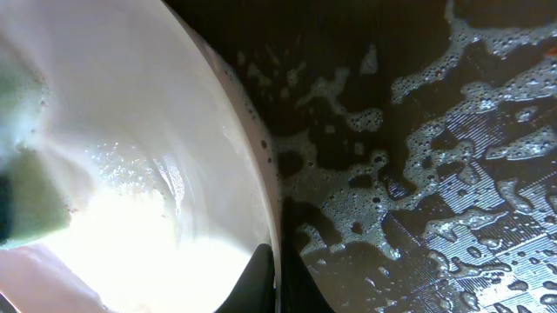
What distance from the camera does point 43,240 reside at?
5.69 inches

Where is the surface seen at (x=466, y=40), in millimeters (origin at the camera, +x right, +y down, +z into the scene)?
(41, -25, 60)

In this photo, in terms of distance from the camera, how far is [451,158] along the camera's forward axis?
69 millimetres

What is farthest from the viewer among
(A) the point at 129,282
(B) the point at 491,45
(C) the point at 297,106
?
(A) the point at 129,282

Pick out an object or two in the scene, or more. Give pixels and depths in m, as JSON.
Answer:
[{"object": "sponge", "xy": [30, 204], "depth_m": 0.135}, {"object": "tray floor", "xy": [418, 104], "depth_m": 0.068}]

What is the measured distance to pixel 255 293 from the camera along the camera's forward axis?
6.2 cm

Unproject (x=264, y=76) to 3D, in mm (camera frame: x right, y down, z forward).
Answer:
(-3, -22, 80)

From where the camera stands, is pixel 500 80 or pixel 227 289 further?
pixel 227 289

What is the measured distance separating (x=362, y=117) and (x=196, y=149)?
5.5 centimetres

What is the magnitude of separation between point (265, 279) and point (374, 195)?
3.8 cm

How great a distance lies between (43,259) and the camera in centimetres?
15.2

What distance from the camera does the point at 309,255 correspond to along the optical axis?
9.5cm

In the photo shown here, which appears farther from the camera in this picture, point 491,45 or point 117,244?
point 117,244

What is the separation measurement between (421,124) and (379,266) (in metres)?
0.045

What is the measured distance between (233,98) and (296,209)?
40 mm

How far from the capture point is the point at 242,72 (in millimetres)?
82

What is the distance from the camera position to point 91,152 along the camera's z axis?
0.113 m

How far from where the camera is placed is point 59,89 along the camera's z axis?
0.353 ft
